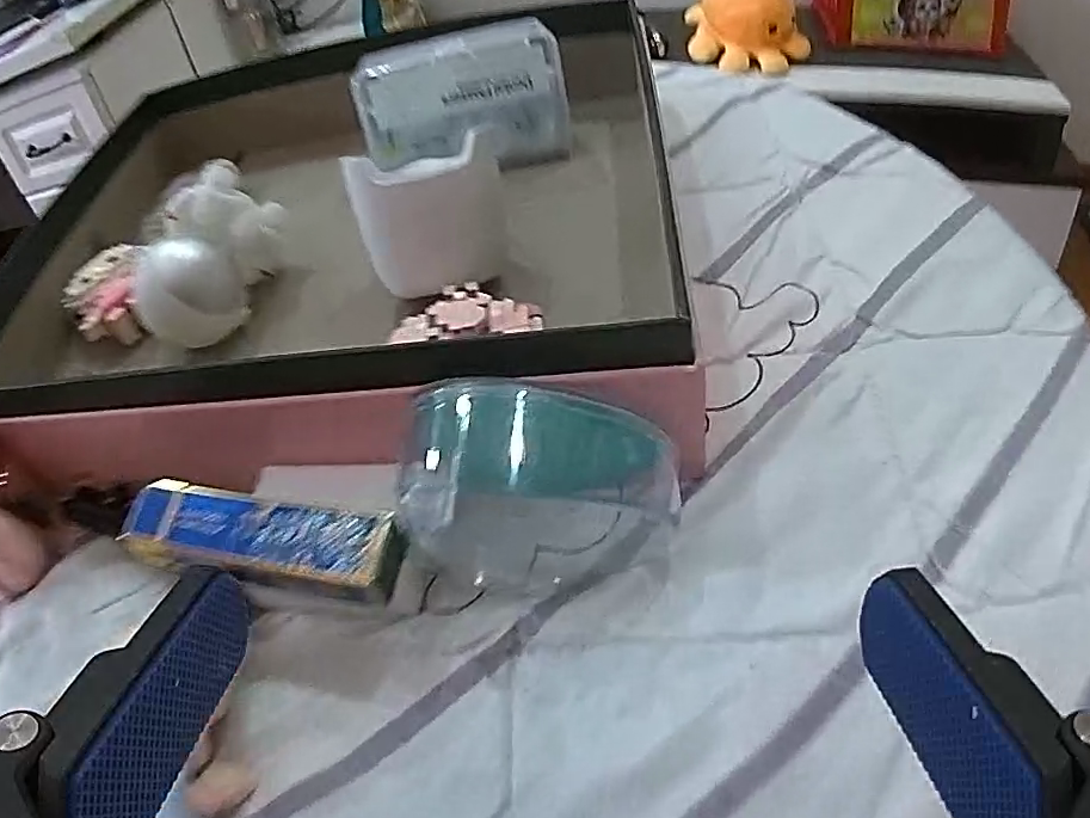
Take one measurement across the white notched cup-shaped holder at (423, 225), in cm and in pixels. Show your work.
Real span ≈ 5.1 cm
Opposite edges: (359, 233), (503, 203)
Span in the image = √((503 − 359)² + (233 − 203)²) = 147 px
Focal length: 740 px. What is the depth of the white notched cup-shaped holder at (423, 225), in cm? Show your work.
Distance from the camera = focal length × real span ÷ span in the image = 740 × 5.1 ÷ 147 = 25.7 cm
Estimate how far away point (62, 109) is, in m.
0.93
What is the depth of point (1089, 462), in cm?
17.8
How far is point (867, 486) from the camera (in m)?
0.19
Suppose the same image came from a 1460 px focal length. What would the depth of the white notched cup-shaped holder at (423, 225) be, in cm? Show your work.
Distance from the camera = focal length × real span ÷ span in the image = 1460 × 5.1 ÷ 147 = 50.7 cm
